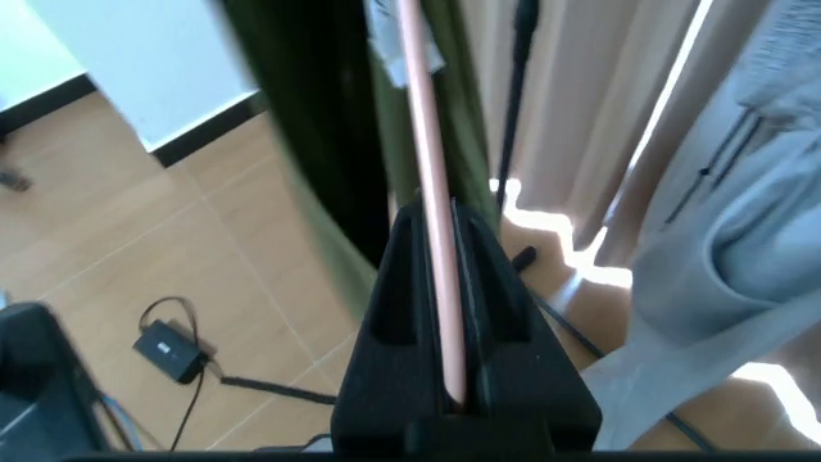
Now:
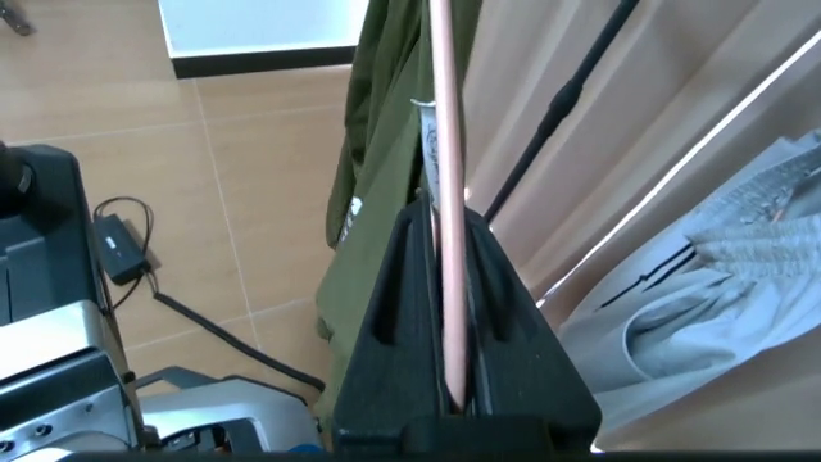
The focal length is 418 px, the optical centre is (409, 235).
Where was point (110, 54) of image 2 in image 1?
[100, 173]
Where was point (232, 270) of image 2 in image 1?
[283, 327]
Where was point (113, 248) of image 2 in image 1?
[167, 352]
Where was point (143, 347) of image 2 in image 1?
[227, 436]
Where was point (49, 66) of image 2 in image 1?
[54, 208]
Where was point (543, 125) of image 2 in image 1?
[515, 48]
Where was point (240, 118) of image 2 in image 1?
[234, 180]
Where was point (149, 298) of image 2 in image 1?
[218, 386]
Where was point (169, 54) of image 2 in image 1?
[148, 149]
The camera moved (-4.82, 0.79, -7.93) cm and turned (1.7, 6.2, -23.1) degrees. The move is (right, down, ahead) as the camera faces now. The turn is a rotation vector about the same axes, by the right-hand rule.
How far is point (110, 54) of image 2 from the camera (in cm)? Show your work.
In image 1: (100, 173)
Lens distortion: small
Without the rotation = (100, 173) rotated by (-1.7, -6.2, 23.1) degrees = (81, 46)
Parallax in x = 81 - 110 = -29 px
Pixels from centre = 81 - 409 = -328 px
Depth = (focal length · move right - pixels from centre · move ahead) / parallax = (418 · (-4.82) - (-328) · (-7.93)) / (-29) = (-2014.76 - 2601.04) / (-29) = -4615.8 / (-29) = 159.2 cm
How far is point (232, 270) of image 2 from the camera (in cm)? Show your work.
In image 1: (283, 327)
Lens distortion: small
Without the rotation = (283, 327) rotated by (-1.7, -6.2, 23.1) degrees = (202, 275)
Parallax in x = 202 - 232 = -30 px
Pixels from centre = 202 - 409 = -207 px
Depth = (focal length · move right - pixels from centre · move ahead) / parallax = (418 · (-4.82) - (-207) · (-7.93)) / (-30) = (-2014.76 - 1641.51) / (-30) = -3656.27 / (-30) = 121.9 cm
